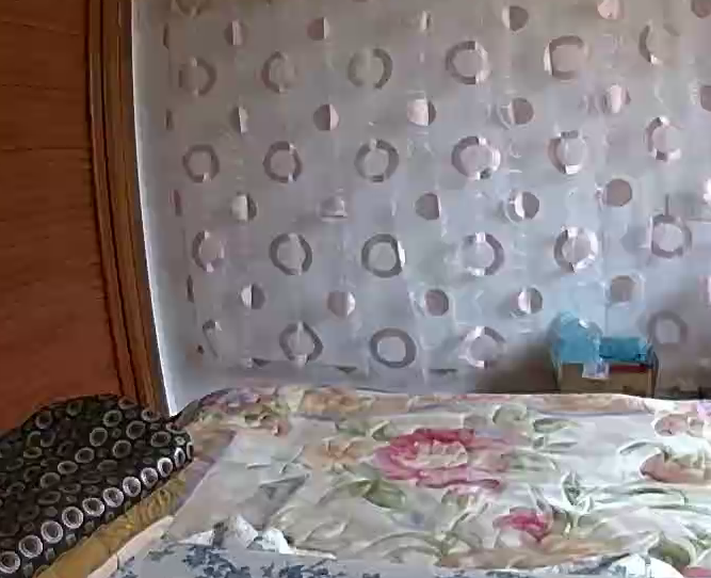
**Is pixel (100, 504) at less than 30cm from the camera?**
no

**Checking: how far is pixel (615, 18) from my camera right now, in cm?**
179.4

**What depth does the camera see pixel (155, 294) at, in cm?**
230.5

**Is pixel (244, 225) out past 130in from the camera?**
no

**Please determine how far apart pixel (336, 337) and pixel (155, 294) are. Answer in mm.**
680

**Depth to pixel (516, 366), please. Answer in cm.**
202.4

